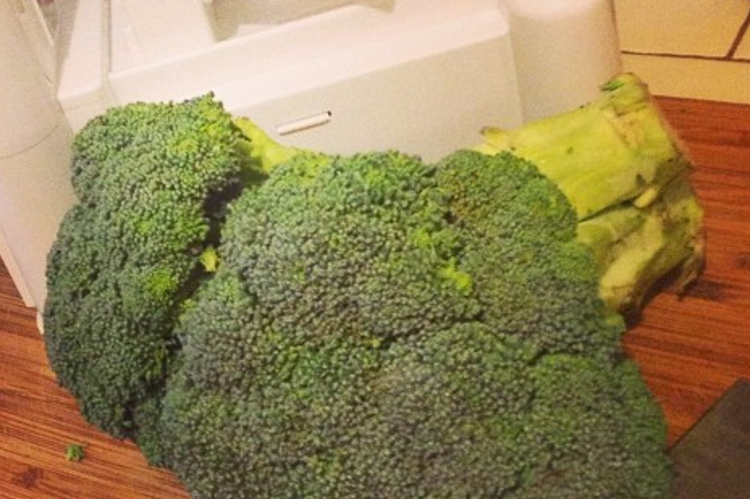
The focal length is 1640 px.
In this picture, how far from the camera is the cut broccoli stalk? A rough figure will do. 505mm
